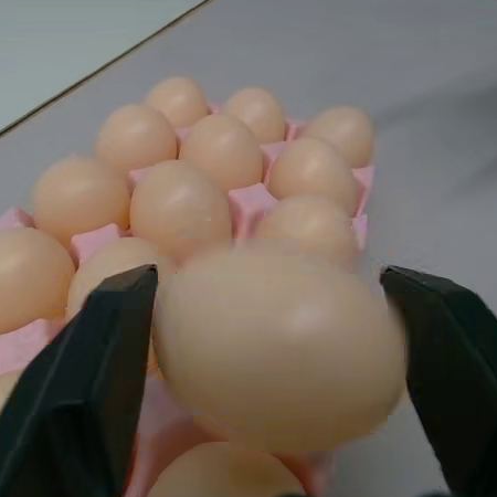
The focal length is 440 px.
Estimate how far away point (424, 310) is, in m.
0.081
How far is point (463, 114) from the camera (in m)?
0.304
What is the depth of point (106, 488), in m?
0.067
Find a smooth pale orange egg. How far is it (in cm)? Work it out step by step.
Position in the image: (136, 137)
Edges: (96, 149), (171, 125)
Size in the image = √((171 − 96)² + (149 − 125)²) = 79 px
Actual size ≈ 3.7 cm
Depth = focal length × actual size ÷ size in the image = 440 × 3.7 ÷ 79 = 20.6 cm
